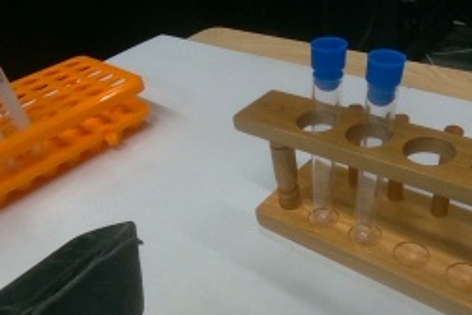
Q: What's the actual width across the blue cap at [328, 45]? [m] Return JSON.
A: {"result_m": 0.015}
